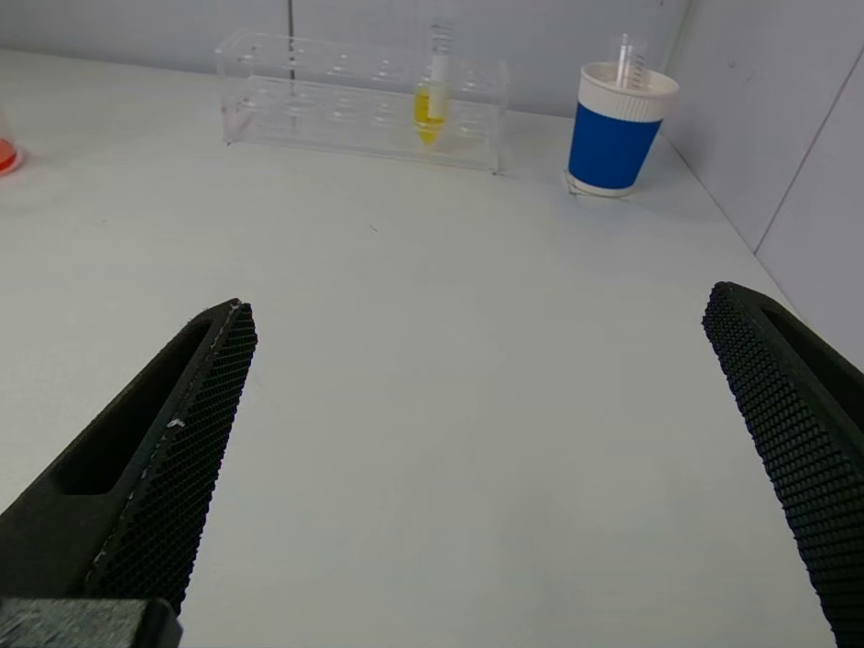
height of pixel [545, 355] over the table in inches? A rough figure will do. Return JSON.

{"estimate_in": 0}

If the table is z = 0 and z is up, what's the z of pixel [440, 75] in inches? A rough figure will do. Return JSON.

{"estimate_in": 3}

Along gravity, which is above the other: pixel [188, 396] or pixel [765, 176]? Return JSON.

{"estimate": "pixel [188, 396]"}

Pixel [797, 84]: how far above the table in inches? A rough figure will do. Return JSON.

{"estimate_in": 4}

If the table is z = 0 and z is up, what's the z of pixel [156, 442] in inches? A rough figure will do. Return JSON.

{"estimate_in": 6}

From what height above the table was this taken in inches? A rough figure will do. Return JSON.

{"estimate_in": 8}

